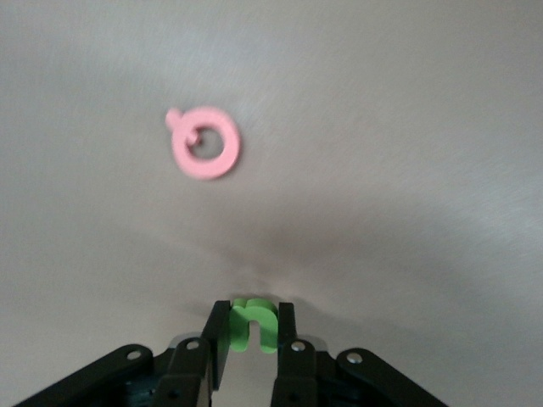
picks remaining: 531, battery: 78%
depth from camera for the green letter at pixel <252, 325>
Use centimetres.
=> 17.5 centimetres.
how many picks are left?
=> 531 picks
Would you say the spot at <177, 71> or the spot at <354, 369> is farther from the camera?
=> The spot at <177, 71>.
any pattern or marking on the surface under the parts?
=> It's a plain grey surface with no bold pattern, just soft shading.
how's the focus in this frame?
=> Soft, a bit blurry overall.
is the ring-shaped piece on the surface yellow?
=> No, it's pink.
